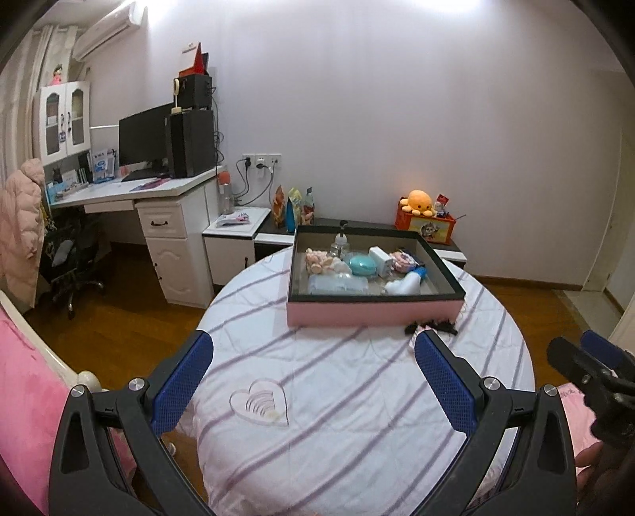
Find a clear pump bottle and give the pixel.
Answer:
[340,242]

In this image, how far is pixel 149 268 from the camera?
164.9cm

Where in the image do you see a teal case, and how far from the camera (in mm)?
(361, 267), 442 mm

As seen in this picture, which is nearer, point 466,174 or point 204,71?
point 204,71

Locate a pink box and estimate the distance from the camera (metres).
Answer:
(373,312), 0.337 metres

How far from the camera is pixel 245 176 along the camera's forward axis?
56.36 inches

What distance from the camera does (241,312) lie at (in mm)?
362

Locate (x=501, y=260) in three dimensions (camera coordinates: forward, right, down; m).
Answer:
(1.536, 1.536, -0.005)

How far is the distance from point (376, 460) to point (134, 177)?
1.806m

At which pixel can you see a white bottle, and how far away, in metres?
[405, 284], 0.358 metres

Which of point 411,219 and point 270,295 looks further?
point 411,219

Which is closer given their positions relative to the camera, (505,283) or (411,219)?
(411,219)

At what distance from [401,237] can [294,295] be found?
31.9 cm

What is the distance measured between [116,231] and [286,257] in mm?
2238

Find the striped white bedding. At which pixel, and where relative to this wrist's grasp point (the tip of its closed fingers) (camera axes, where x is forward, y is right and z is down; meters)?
(318, 377), offset (0.144, 0.008, 0.107)

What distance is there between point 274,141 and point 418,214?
3.052 feet

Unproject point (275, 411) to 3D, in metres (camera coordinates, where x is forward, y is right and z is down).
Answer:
(0.232, -0.040, 0.165)

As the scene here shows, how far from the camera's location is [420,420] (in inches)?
8.57

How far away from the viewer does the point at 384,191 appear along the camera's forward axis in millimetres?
1410

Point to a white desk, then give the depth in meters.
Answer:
[159, 195], 0.969 meters

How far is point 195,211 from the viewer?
3.763 feet

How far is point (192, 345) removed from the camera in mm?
89

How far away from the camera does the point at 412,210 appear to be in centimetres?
124.1
